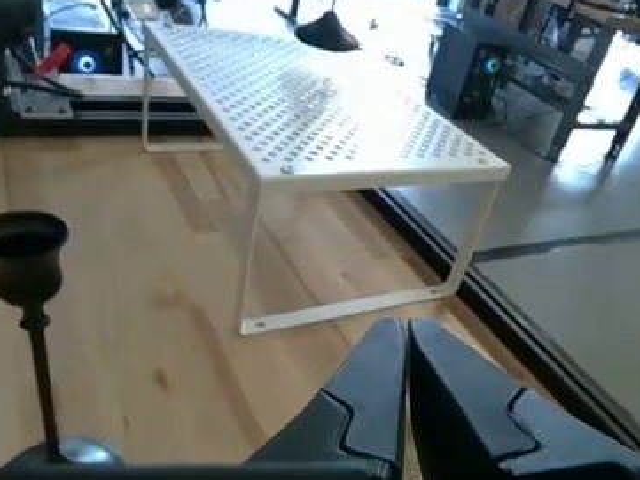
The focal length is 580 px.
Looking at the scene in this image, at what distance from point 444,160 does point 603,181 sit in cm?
315.6

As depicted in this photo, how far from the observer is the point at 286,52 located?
0.599 metres

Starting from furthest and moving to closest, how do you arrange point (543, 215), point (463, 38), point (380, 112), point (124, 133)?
point (463, 38)
point (543, 215)
point (124, 133)
point (380, 112)

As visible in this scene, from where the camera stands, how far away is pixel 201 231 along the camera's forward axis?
54.5 centimetres

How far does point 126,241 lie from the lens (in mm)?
508

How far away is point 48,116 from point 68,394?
0.372m

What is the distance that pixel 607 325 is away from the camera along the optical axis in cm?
202.0

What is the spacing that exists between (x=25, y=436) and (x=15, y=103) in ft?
1.367

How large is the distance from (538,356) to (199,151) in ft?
1.419

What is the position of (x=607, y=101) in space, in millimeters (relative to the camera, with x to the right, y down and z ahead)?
(1830, -882, 3551)

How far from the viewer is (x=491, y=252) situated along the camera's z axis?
2.304 meters

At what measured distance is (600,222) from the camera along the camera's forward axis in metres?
2.731

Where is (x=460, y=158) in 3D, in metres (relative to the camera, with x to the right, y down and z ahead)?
(0.111, -0.065, 0.452)

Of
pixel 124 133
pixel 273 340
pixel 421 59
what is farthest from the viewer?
pixel 421 59

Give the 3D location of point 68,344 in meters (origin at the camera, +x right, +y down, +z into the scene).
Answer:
(-0.169, 0.071, 0.401)

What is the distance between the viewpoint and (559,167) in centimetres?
325.3

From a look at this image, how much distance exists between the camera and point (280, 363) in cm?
42.0

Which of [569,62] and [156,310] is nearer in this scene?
[156,310]

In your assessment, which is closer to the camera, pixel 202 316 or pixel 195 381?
pixel 195 381

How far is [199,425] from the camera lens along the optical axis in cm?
36.4

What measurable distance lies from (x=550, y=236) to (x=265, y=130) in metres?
2.348

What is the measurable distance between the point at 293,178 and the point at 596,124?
3455 millimetres

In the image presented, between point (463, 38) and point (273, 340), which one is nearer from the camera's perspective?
point (273, 340)
